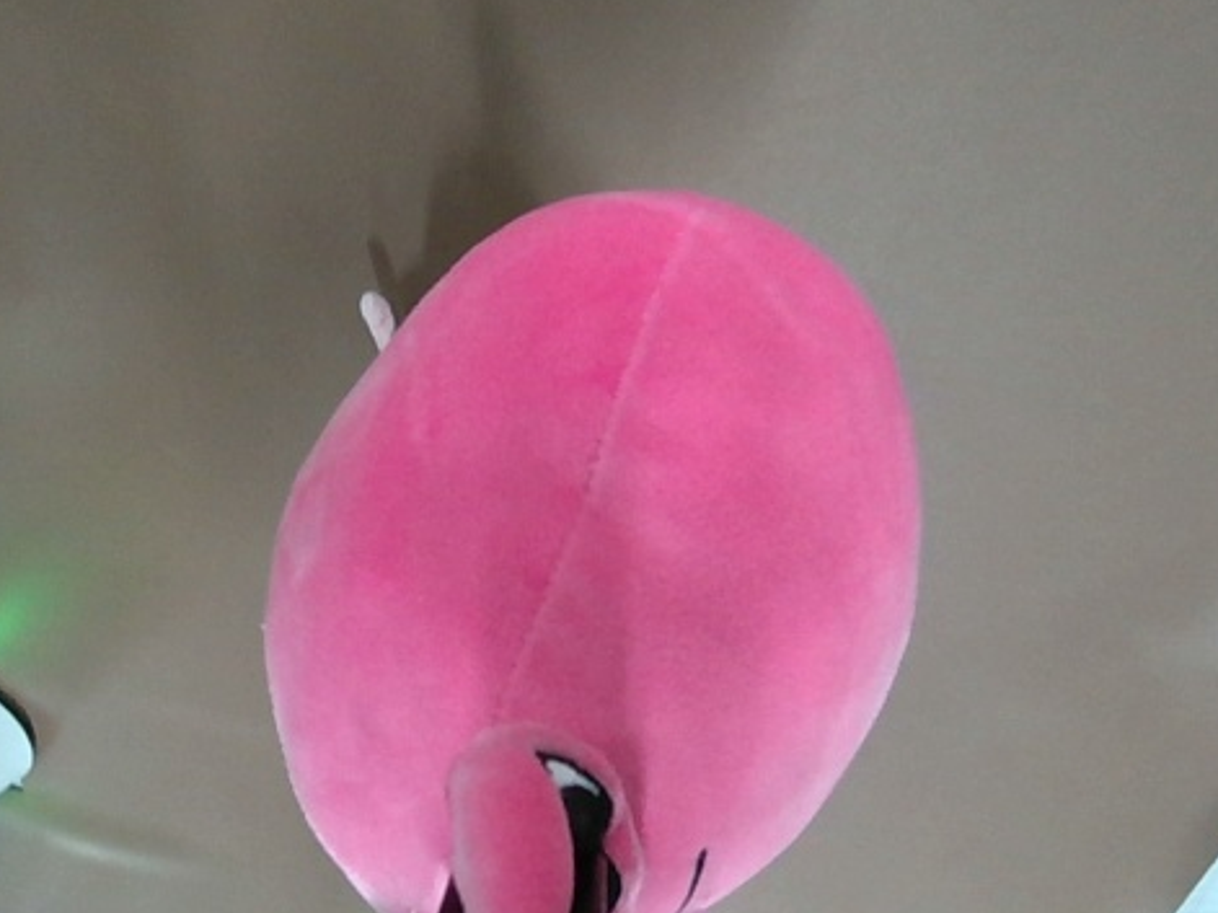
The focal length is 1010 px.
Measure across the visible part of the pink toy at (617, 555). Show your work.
True size ≈ 14.7 cm
Endpoints: (362, 891), (836, 270)
Size in the image = √((836 − 362)² + (891 − 270)²) = 781 px
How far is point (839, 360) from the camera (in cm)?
19.0
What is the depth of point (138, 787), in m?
0.919
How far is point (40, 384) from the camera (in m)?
0.650
